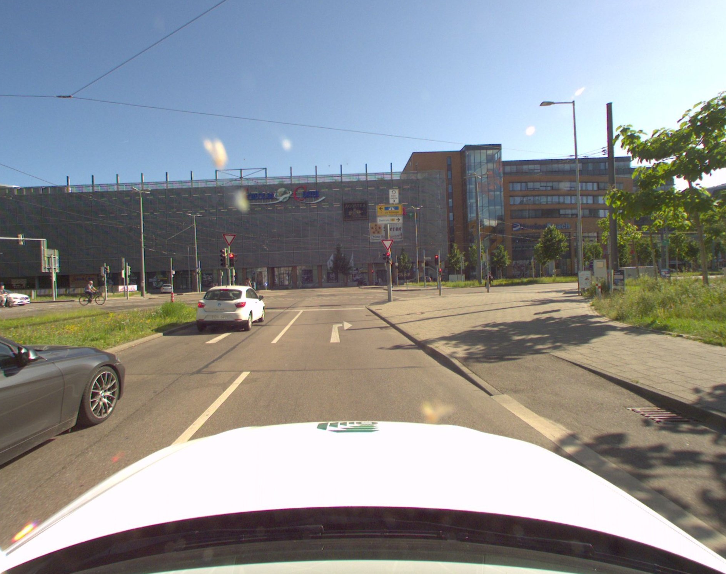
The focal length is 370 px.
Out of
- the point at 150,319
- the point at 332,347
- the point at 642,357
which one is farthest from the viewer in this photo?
the point at 150,319

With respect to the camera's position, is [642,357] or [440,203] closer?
[642,357]

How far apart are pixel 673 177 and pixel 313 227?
6886cm

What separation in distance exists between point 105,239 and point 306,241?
141ft

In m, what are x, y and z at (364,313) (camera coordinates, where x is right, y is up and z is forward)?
(0.01, -1.19, 17.44)

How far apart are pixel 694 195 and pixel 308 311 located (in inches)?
588

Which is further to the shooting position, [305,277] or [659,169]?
[305,277]

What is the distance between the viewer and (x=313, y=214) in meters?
77.9

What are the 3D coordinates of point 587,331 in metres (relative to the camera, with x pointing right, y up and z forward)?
(5.13, -1.00, 8.94)

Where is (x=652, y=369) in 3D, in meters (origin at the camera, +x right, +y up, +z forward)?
(4.24, -1.19, 5.79)

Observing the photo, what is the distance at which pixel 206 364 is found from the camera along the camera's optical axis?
715cm

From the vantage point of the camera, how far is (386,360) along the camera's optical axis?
729cm

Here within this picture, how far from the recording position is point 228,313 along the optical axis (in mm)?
11066

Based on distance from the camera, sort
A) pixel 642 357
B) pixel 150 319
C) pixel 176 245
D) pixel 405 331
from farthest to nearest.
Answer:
pixel 176 245
pixel 150 319
pixel 405 331
pixel 642 357

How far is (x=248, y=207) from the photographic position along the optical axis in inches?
3039

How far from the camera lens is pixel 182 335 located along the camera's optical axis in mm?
10791

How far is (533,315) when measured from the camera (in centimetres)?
1242

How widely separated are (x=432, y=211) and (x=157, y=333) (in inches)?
2900

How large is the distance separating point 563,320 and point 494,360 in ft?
16.6

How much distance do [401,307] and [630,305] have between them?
9392mm

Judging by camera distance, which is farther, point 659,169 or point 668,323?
point 659,169

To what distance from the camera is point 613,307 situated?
12777 millimetres

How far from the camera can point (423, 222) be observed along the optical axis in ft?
260
